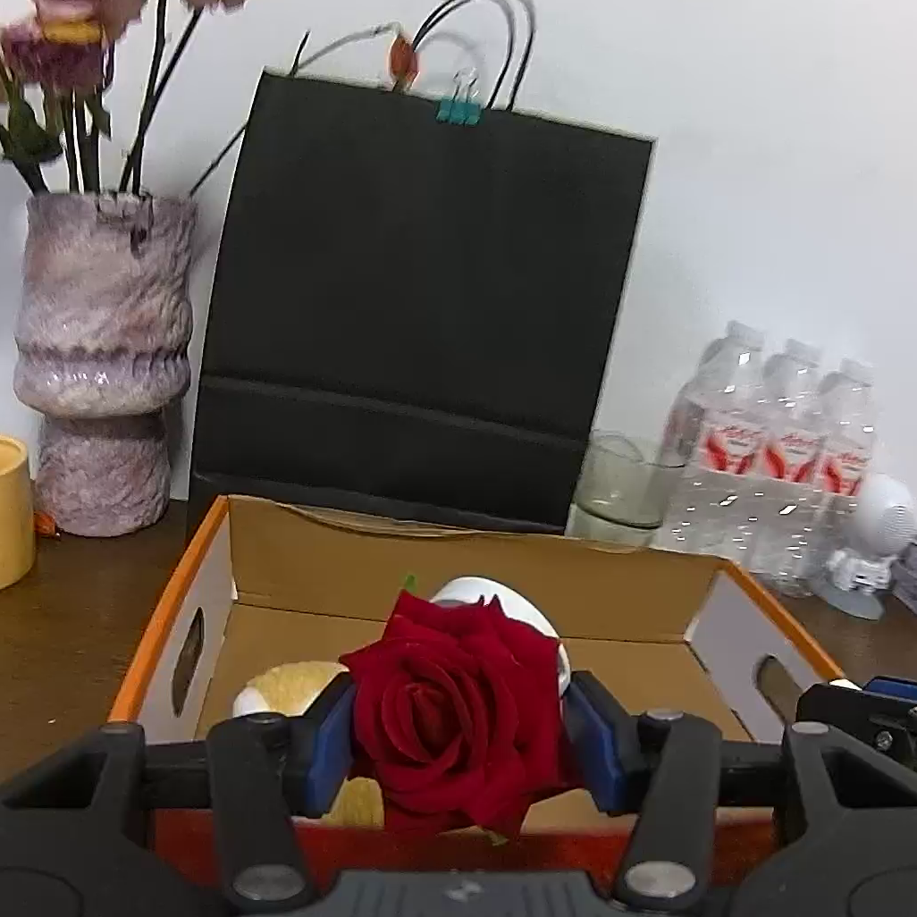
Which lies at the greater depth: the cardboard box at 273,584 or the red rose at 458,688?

The cardboard box is further away.

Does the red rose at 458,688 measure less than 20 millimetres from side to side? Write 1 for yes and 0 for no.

0

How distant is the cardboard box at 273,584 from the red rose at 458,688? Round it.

approx 30 centimetres

